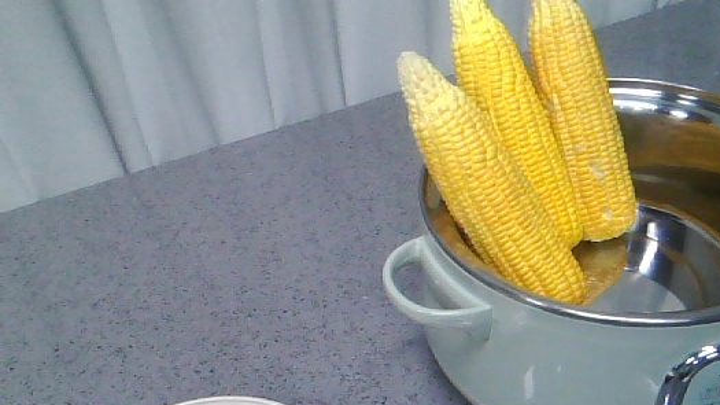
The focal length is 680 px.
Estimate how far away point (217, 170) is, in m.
0.686
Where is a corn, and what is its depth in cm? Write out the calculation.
Position in the image: (491, 199)
Endpoints: (448, 205), (515, 163)
Span in pixels = sqrt((515 - 448)^2 + (205 - 163)^2) = 79 px
Real span ≈ 4.5 cm
Distance from the camera = focal length * real span / span in pixels = 680 * 4.5 / 79 = 38.7 cm
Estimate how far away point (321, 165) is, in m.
0.683
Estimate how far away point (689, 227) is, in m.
0.485
